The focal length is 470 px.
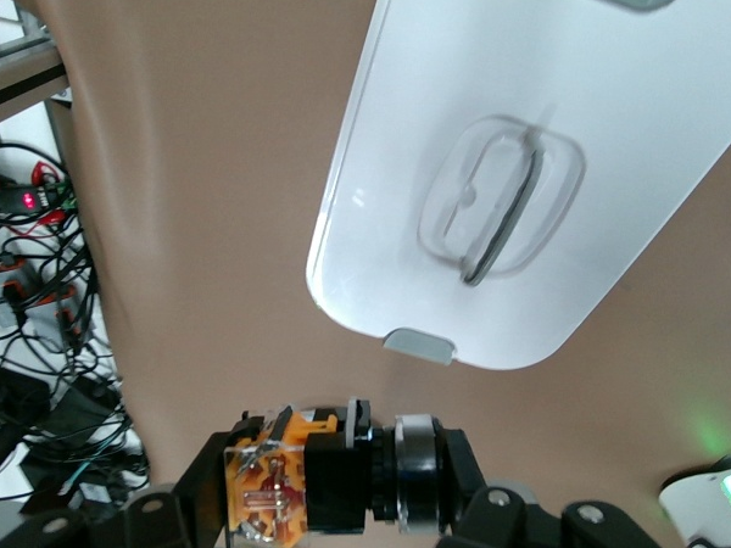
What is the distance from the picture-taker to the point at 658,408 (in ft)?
2.24

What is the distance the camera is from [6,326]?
687 mm

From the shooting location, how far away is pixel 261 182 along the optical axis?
52.1 cm

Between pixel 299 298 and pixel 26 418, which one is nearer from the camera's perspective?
pixel 299 298

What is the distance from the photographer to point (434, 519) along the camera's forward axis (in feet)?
0.43

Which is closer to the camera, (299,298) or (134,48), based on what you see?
(134,48)

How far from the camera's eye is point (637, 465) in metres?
0.78

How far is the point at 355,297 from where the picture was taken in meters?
0.41

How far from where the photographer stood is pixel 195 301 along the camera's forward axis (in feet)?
2.13

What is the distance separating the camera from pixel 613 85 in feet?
0.92

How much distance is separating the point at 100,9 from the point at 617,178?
0.46m

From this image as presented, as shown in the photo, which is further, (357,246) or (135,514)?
(357,246)

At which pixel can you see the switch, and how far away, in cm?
(24, 201), 56.1 cm

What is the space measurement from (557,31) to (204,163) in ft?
1.24

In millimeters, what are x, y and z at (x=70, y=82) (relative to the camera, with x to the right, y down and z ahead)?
(-290, -189, 461)

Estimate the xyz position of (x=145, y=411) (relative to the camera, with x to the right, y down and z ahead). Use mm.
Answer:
(-392, 244, 835)

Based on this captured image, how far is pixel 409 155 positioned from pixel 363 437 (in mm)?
230

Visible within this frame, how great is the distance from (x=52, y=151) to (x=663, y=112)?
60.7cm
